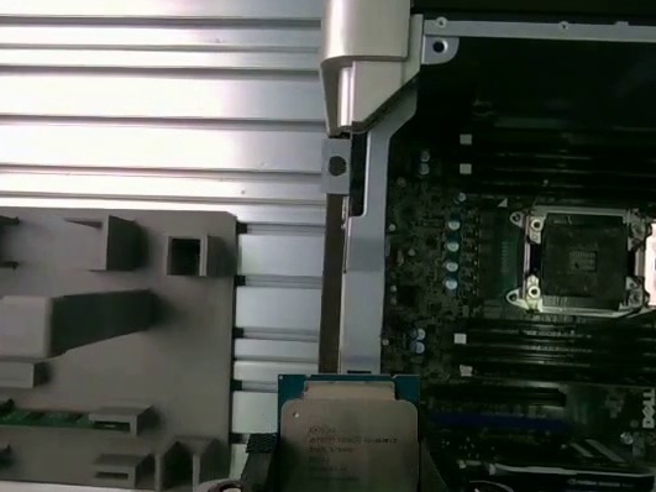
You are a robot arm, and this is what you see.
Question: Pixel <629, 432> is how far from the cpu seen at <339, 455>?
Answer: 11.3 in

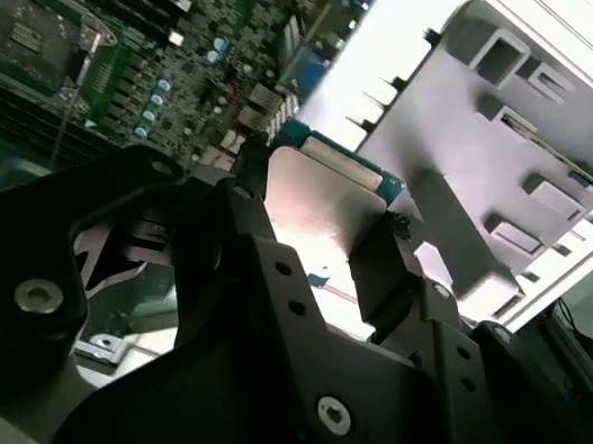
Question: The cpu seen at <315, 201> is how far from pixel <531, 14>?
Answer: 11.0 in

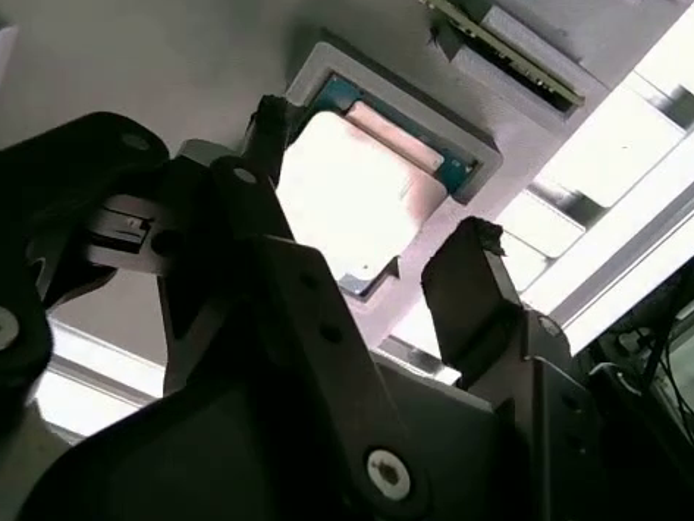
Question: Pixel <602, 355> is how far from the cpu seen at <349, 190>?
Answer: 43.4 in

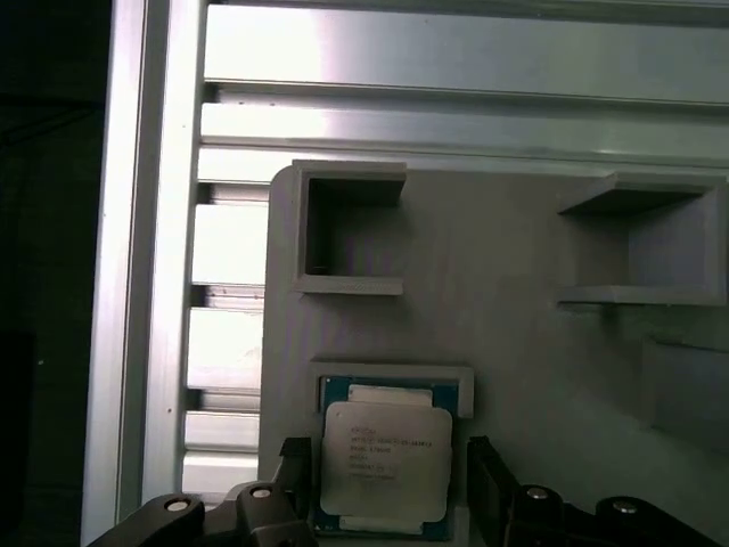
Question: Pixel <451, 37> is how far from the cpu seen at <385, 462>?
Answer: 6.4 in

